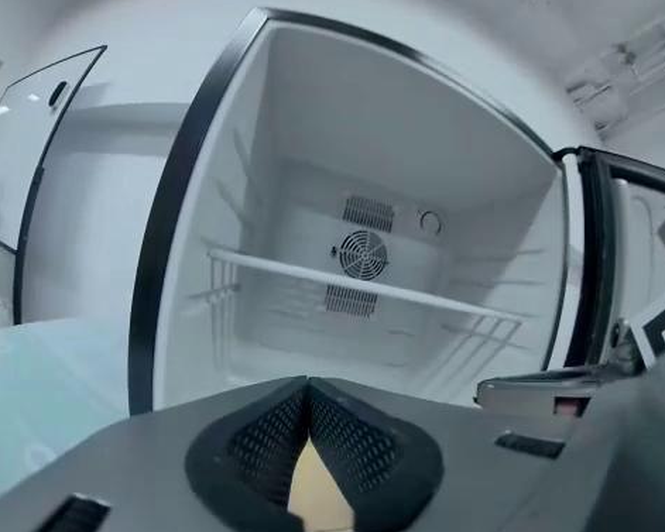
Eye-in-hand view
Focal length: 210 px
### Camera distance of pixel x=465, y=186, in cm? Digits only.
29.5

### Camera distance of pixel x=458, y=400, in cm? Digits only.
27.5

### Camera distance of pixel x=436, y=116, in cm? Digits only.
18.6

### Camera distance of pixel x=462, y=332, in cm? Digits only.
31.3

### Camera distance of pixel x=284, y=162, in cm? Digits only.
31.3

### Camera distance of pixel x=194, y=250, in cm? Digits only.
12.2

